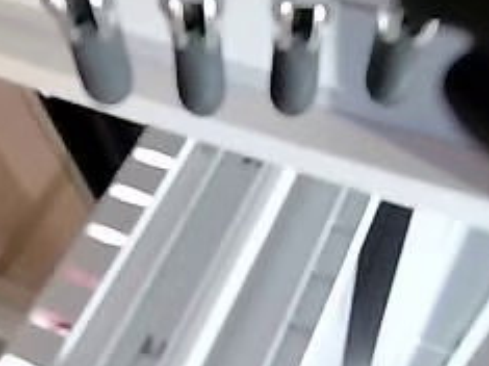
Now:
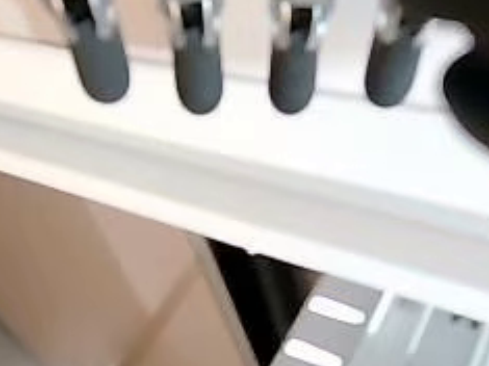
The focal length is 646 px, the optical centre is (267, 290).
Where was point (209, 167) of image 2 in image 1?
[6, 10]
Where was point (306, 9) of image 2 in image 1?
on the gripper
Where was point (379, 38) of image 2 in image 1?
on the gripper
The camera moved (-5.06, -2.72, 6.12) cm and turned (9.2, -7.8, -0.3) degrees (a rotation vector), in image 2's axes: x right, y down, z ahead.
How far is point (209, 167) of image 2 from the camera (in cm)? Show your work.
Match in image 1: (6, 10)
Lens distortion: small
With the camera's turn undone = (6, 10) rotated by (-9.2, 7.8, 0.3) degrees = (115, 134)
Disparity in x = 115 - 209 = -94 px
Pixels from centre = 115 - 267 = -152 px
Depth = (focal length * move right - pixels from centre * move ahead) / disparity = (646 * (-5.06) - (-152) * 6.12) / (-94) = (-3268.76 - (-930.24)) / (-94) = -2338.52 / (-94) = 24.9 cm
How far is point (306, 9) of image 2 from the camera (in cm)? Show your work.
Match in image 1: it moves with the camera, so can't triangulate
Depth ~ 14.4 cm
